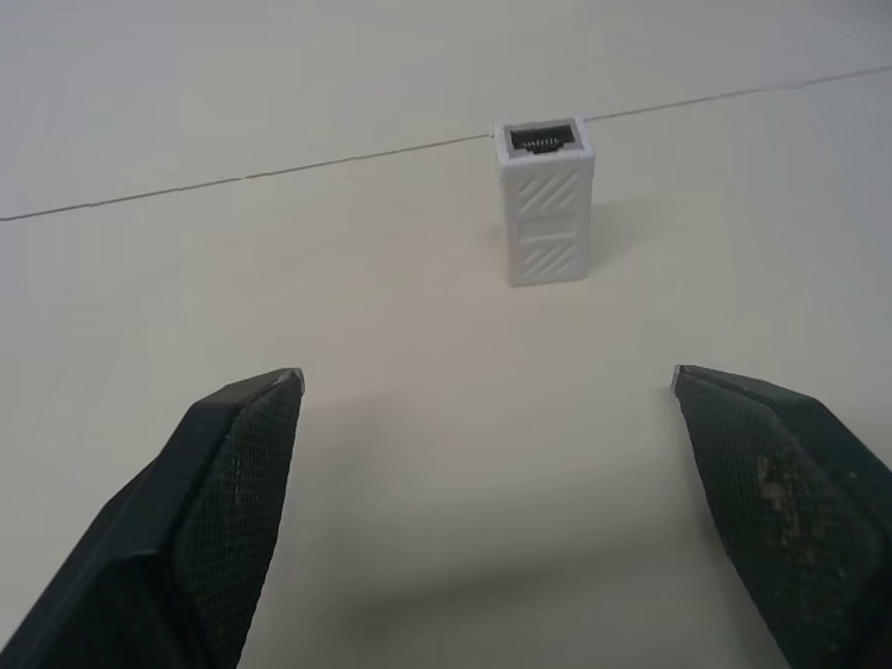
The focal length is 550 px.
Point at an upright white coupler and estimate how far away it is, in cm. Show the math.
Position in the image: (544, 202)
Edge pixels: (541, 122), (558, 281)
Size in the image = √((558 - 541)² + (281 - 122)²) = 160 px
Physical size ≈ 3.5 cm
Depth = focal length · physical size / size in the image = 550 · 3.5 / 160 = 12.0 cm
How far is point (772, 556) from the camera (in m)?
0.07
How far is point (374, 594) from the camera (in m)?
0.08
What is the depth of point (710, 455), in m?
0.08
